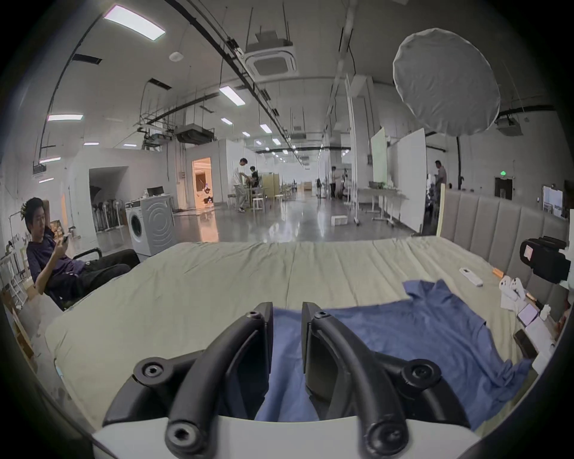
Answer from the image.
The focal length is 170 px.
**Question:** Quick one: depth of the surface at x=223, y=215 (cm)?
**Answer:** 508.1 centimetres

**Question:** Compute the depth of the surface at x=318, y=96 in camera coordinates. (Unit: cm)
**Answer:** 542.9 centimetres

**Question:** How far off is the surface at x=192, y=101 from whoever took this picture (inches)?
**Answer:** 143.7 inches

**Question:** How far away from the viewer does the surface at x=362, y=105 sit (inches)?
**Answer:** 184.0 inches

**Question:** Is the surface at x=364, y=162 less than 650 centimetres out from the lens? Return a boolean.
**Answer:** true

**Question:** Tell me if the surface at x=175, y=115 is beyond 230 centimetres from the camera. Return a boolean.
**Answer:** true

